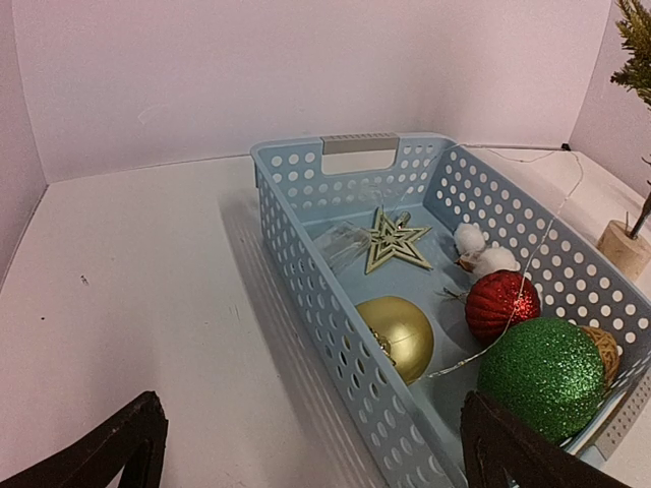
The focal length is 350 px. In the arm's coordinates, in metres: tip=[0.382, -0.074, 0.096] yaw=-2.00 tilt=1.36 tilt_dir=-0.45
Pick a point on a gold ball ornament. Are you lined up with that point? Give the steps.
Gold ball ornament: pixel (399, 324)
Where the gripper would land if it went straight down: (299, 484)
Gap right in the image ≈ 0.050 m
Gap up in the image ≈ 0.076 m
Image right, in the arm's axes = (cos(yaw), sin(yaw)) = (cos(-2.00), sin(-2.00)) = (-0.416, -0.909)
Image up, in the arm's axes = (-sin(yaw), cos(yaw)) = (0.909, -0.416)
Move = gap right * image right + gap up * image up = 0.050 * (-0.416, -0.909) + 0.076 * (0.909, -0.416) = (0.048, -0.077) m
Goal = tip + move = (0.382, -0.074) + (0.048, -0.077) = (0.430, -0.151) m
Distance to move = sqrt(0.048^2 + (-0.077)^2) = 0.091 m
Lined up (within 0.02 m)? 0.091 >= 0.02, so no
